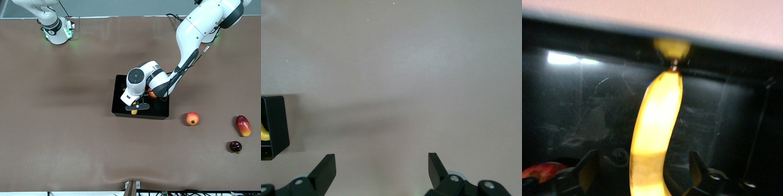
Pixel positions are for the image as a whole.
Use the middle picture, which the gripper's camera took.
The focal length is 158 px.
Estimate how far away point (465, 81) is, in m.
0.599
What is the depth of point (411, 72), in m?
0.607
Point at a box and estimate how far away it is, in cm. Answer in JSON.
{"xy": [275, 123], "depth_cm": 59.3}
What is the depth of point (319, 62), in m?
0.624
